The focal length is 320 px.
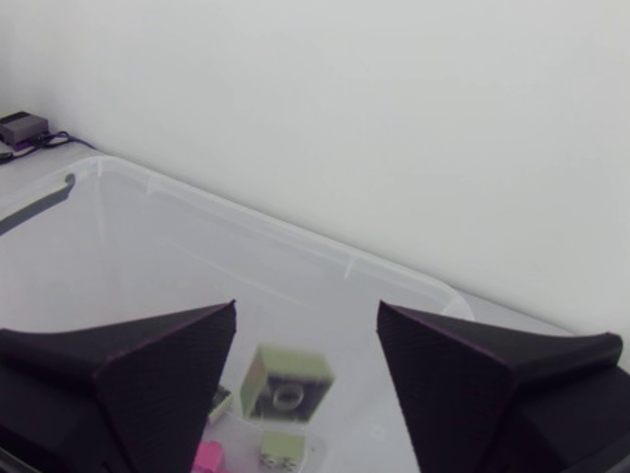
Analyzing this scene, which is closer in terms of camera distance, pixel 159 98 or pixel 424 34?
pixel 424 34

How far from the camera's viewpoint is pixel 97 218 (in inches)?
8.40

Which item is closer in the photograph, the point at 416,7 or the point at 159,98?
the point at 416,7

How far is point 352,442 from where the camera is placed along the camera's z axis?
0.213m

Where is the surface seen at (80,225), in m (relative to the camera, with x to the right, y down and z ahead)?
(-0.181, -0.007, 0.201)

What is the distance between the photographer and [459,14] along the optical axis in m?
0.300

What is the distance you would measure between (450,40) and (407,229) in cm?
27.2

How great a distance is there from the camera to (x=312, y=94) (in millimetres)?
417

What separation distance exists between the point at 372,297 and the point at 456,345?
10.8cm

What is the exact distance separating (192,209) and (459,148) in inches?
13.48

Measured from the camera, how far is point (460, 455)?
0.187 ft

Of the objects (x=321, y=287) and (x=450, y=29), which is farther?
(x=450, y=29)

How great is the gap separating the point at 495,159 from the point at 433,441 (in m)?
0.396

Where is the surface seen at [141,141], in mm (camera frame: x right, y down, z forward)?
(-351, -190, 564)

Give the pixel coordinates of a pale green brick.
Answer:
(285, 381)

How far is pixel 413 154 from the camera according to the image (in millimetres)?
409

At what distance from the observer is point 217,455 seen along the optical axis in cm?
18.5

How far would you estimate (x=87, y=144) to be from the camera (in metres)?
0.628
